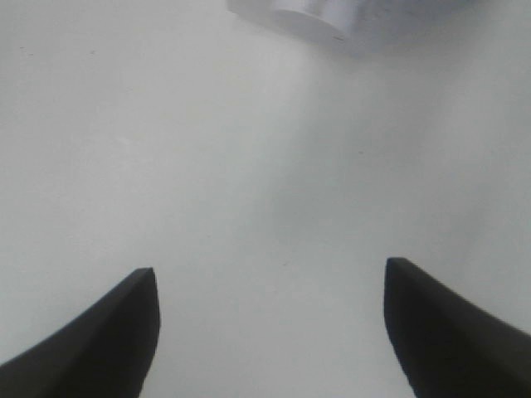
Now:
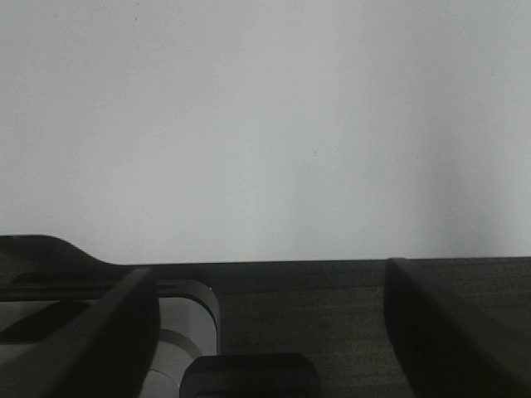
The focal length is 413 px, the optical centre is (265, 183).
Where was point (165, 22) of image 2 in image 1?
[318, 289]
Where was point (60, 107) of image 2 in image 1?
[187, 337]
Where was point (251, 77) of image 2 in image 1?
[379, 366]
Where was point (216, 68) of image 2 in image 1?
[349, 347]
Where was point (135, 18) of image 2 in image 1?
[290, 276]
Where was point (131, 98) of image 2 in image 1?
[258, 349]
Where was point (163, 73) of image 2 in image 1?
[298, 336]
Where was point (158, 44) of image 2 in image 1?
[303, 307]
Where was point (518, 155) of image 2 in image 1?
out of view
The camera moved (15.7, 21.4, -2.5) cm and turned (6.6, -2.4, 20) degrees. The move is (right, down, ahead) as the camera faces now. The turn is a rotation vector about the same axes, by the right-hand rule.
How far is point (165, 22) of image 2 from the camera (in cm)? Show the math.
In image 1: (318, 289)
Lens distortion: small
Corrected for the turn = (318, 289) rotated by (-6.6, 2.4, -20) degrees = (381, 313)
Parallax in y = 313 - 22 = 291 px
Pixels from centre = 313 - 183 = 130 px
Depth = (focal length * move down - pixels from centre * move ahead) / parallax = (413 * 21.4 - 130 * (-2.5)) / 291 = (8838.2 - (-325)) / 291 = 9163.2 / 291 = 31.5 cm
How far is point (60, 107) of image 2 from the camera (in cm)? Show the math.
In image 1: (187, 337)
Lens distortion: small
Corrected for the turn = (187, 337) rotated by (-6.6, 2.4, -20) degrees = (269, 408)
Parallax in y = 408 - 107 = 301 px
Pixels from centre = 408 - 183 = 225 px
Depth = (focal length * move down - pixels from centre * move ahead) / parallax = (413 * 21.4 - 225 * (-2.5)) / 301 = (8838.2 - (-562.5)) / 301 = 9400.7 / 301 = 31.2 cm
